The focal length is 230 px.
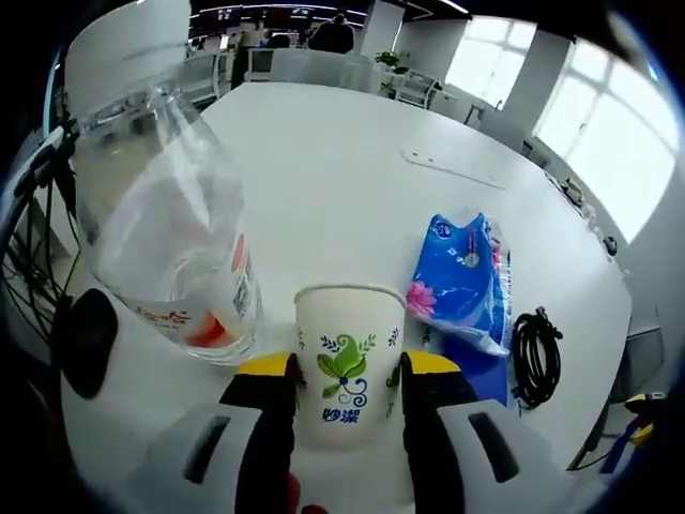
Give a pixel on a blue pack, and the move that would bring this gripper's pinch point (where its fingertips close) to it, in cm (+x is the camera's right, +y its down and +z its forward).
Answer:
(462, 281), offset (10.1, -2.8, 5.2)

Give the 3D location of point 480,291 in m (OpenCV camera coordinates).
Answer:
(0.107, 0.030, 0.160)

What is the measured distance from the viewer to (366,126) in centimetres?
44.5

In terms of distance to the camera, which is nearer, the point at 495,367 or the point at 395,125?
the point at 495,367

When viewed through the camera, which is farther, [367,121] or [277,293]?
[367,121]

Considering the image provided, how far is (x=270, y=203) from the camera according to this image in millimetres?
229

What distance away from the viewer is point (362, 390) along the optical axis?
3.20 inches

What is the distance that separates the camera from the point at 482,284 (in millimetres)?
165

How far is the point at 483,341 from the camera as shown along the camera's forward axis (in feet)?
0.430

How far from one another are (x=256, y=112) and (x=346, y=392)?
532 mm

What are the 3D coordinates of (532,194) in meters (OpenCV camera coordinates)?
(0.584, -0.194, 0.525)

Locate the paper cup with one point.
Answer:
[345,359]

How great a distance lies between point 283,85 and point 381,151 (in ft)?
1.921

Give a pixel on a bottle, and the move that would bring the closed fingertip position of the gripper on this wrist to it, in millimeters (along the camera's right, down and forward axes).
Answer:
[171,246], offset (-39, -52, -84)

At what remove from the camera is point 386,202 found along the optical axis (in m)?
0.274

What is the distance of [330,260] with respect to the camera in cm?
20.1

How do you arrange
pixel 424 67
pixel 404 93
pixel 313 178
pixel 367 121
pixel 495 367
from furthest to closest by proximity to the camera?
pixel 424 67, pixel 404 93, pixel 367 121, pixel 313 178, pixel 495 367

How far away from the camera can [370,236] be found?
23.1 centimetres

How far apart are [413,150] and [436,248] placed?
11.95 inches

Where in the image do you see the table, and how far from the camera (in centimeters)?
(321, 171), 28.8 centimeters

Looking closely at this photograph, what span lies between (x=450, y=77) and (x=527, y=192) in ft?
14.288
